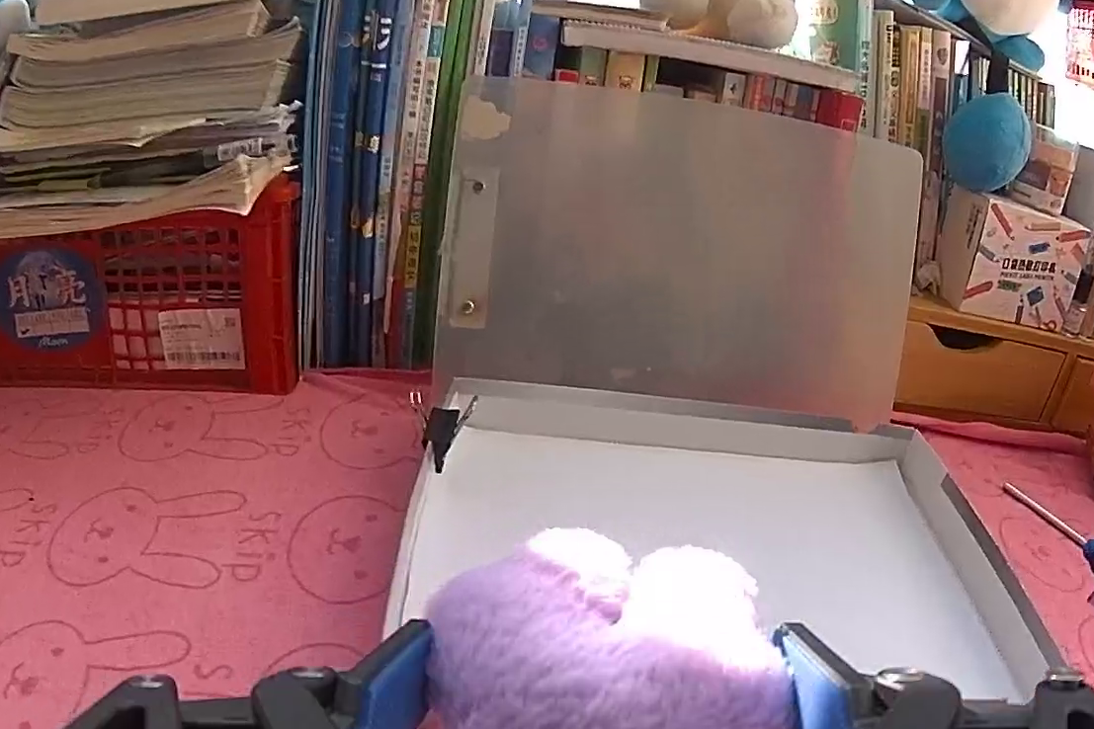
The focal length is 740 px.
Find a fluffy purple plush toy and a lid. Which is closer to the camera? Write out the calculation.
Fluffy purple plush toy: pixel (606, 697), depth ≈ 12.1 cm
Lid: pixel (628, 242), depth ≈ 45.6 cm
Compare the depths: 12.1 < 45.6
Closer: fluffy purple plush toy
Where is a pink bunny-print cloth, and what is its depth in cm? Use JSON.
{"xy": [84, 541], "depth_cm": 30.1}
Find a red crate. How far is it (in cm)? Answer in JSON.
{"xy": [45, 309], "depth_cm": 39.1}
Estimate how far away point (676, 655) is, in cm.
12.5
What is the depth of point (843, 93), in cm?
43.4
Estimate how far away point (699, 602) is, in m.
0.14
